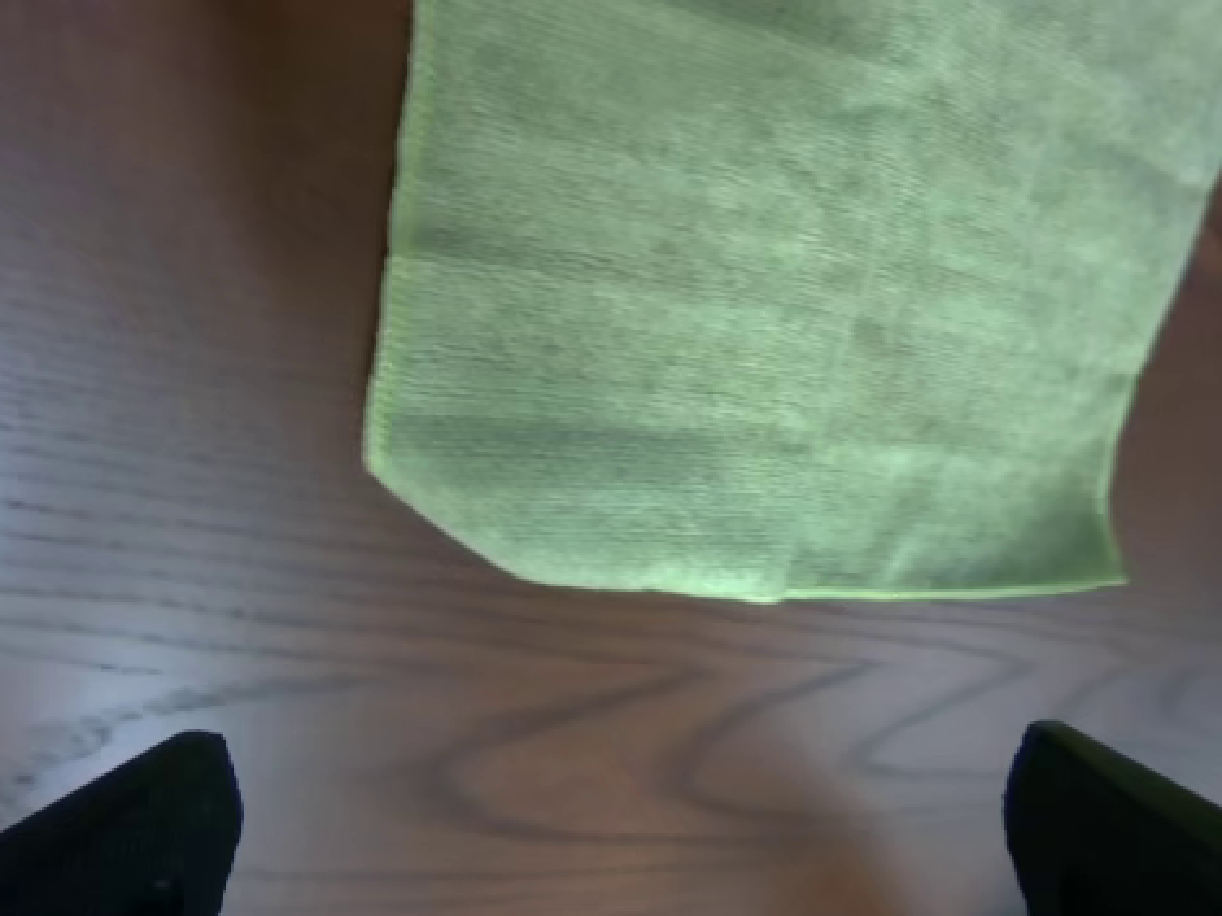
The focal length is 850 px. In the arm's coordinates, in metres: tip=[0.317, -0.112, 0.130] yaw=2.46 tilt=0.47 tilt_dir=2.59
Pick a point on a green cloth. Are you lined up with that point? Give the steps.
Green cloth: at (792, 224)
Where the gripper would land: (357, 418)
Error right in the picture: about 0.129 m
Error up in the picture: about 0.040 m
Picture right, in the arm's axes = (cos(yaw), sin(yaw)) = (cos(2.46), sin(2.46)) = (-0.777, 0.630)
Picture up, in the arm's axes = (-sin(yaw), cos(yaw)) = (-0.630, -0.777)
Move = error right * picture right + error up * picture up = 0.129 * (-0.777, 0.630) + 0.040 * (-0.630, -0.777) = (-0.125, 0.050) m
Goal = tip + move = (0.317, -0.112) + (-0.125, 0.050) = (0.192, -0.062) m
Length of the move = sqrt((-0.125)^2 + 0.050^2) = 0.135 m
Lined up (within 0.02 m)? 0.135 >= 0.02, so no
